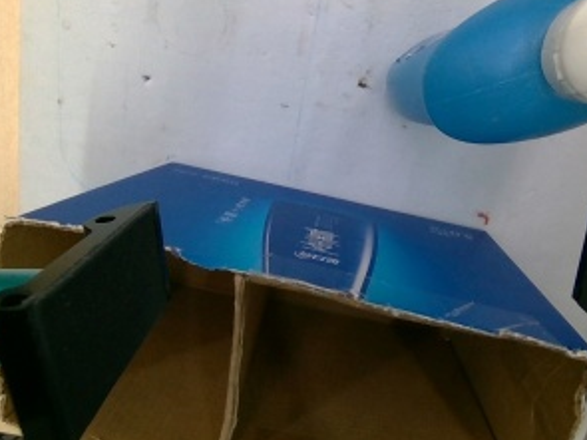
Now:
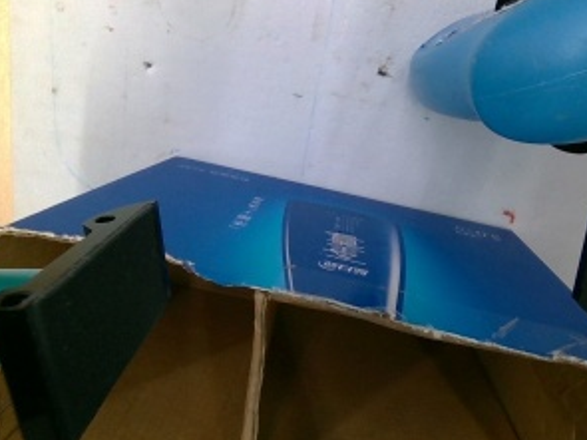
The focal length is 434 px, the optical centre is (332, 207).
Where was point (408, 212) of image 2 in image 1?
[388, 213]
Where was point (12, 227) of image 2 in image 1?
[23, 218]
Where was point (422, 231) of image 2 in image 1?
[398, 230]
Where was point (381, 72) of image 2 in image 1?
[361, 84]
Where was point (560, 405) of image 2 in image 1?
[521, 388]
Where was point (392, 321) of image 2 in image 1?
[356, 301]
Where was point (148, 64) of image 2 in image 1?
[146, 77]
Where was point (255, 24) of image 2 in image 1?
[245, 41]
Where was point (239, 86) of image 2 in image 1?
[230, 97]
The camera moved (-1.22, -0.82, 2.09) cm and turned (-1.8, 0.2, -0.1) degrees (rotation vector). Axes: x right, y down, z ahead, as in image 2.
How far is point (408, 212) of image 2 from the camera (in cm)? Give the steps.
Same point in image 1: (388, 213)
Lens distortion: small
With the camera's turn undone = (388, 213) rotated by (1.8, -0.2, 0.1) degrees = (386, 199)
Parallax in x = 386 - 408 = -22 px
Pixels from centre = 386 - 332 = 54 px
Depth = (focal length * move right - pixels from centre * move ahead) / parallax = (434 * (-1.22) - 54 * 2.09) / (-22) = (-529.48 - 112.86) / (-22) = -642.34 / (-22) = 29.2 cm
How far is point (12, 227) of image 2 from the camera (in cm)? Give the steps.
Same point in image 1: (23, 218)
Lens distortion: small
With the camera's turn undone = (23, 218) rotated by (1.8, -0.2, 0.1) degrees = (21, 204)
Parallax in y = 204 - 227 = -23 px
Pixels from centre = 204 - 207 = -3 px
Depth = (focal length * move down - pixels from centre * move ahead) / parallax = (434 * (-0.82) - (-3) * 2.09) / (-23) = (-355.88 - (-6.27)) / (-23) = -349.61 / (-23) = 15.2 cm
